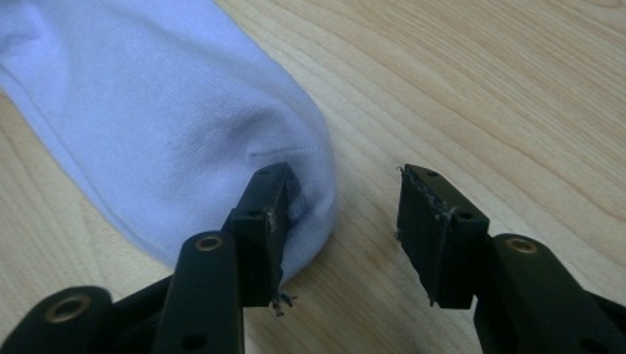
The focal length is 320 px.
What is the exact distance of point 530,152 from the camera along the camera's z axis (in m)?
0.125

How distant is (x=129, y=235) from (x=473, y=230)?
9.8 centimetres

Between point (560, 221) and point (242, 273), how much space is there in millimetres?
116

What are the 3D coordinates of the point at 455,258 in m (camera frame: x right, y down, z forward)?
(0.031, 0.018, 0.070)

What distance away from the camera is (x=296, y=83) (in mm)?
122

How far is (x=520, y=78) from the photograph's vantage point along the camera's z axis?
135 mm

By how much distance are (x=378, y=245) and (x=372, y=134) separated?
0.138 feet

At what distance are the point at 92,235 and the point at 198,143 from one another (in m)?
0.054

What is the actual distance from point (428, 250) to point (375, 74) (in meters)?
0.082

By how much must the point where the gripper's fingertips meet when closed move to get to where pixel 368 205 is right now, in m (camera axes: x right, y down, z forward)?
(0.011, 0.004, 0.003)

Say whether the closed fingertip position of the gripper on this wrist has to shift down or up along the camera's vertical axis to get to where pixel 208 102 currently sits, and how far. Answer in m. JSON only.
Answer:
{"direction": "up", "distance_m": 0.028}

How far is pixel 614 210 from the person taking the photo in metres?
0.119

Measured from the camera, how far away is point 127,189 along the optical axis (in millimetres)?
93

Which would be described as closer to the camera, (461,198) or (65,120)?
(461,198)

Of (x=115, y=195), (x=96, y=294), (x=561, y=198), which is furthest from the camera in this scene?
(x=561, y=198)

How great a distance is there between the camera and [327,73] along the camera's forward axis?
13.2 centimetres

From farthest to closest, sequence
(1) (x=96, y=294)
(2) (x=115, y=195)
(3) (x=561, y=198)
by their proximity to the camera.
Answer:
(3) (x=561, y=198), (2) (x=115, y=195), (1) (x=96, y=294)

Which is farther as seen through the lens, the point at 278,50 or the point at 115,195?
the point at 278,50

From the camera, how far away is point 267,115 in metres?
0.095

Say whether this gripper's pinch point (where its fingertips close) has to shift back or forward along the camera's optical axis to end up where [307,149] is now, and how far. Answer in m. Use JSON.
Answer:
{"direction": "back", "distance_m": 0.017}

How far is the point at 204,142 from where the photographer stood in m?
0.093

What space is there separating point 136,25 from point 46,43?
3.7 centimetres

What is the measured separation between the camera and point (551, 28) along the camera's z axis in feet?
0.471

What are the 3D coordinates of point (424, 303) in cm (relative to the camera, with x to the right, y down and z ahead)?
(3.7, 4.2, 10.7)

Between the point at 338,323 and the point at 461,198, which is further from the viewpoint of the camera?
the point at 338,323

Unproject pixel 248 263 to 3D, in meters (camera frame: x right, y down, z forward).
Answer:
(-0.014, 0.019, 0.071)

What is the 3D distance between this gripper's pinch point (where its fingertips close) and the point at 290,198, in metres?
0.024
